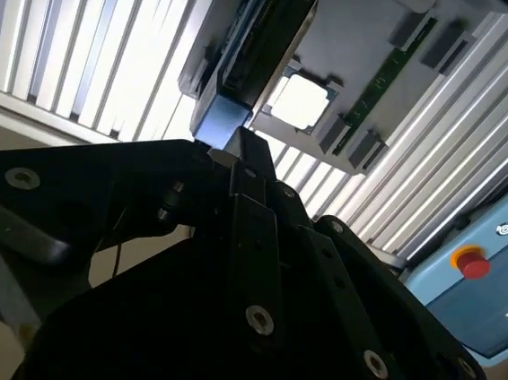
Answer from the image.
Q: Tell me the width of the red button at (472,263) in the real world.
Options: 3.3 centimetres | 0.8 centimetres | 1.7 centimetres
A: 3.3 centimetres
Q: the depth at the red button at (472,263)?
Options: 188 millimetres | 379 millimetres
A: 379 millimetres
